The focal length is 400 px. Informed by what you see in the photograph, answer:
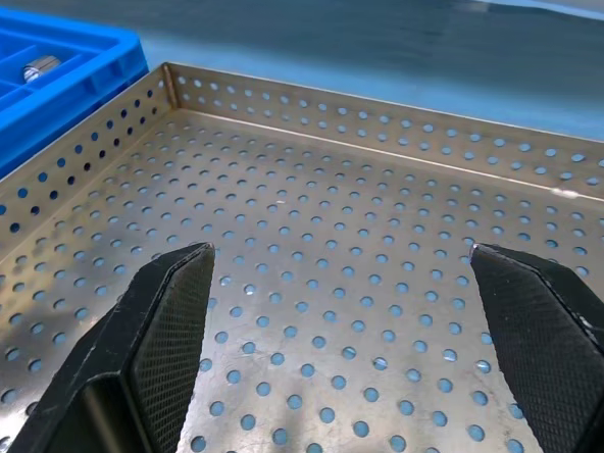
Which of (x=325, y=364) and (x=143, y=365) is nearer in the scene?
(x=143, y=365)

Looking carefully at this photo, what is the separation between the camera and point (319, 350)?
18.6 cm

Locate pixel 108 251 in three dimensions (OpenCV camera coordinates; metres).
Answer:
(-0.111, 0.015, 0.229)

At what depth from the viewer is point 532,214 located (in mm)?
242

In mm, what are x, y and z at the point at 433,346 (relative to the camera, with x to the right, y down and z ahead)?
(61, 56, 186)

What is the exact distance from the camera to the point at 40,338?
195 mm

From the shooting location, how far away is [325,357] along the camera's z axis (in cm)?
18.4

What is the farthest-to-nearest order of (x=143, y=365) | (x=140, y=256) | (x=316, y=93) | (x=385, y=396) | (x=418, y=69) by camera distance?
1. (x=418, y=69)
2. (x=316, y=93)
3. (x=140, y=256)
4. (x=385, y=396)
5. (x=143, y=365)

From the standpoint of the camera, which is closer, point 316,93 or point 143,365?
point 143,365

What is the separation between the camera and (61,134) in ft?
0.85

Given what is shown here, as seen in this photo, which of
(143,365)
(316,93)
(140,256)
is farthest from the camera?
(316,93)

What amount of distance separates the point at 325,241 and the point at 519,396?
0.16 metres

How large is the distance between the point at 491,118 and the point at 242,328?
0.803 feet

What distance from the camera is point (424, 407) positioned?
0.17 m

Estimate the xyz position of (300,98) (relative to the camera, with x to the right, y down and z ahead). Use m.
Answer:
(-0.001, -0.092, 0.288)

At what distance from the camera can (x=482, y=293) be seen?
96mm

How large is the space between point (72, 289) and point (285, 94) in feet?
0.61

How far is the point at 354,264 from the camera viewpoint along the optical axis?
0.22 m

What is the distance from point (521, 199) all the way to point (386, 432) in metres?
0.17

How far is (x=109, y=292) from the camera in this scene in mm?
213

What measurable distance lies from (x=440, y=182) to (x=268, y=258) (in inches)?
4.92

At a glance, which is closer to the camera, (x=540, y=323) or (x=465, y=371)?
(x=540, y=323)

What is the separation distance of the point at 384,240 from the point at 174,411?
0.579 feet
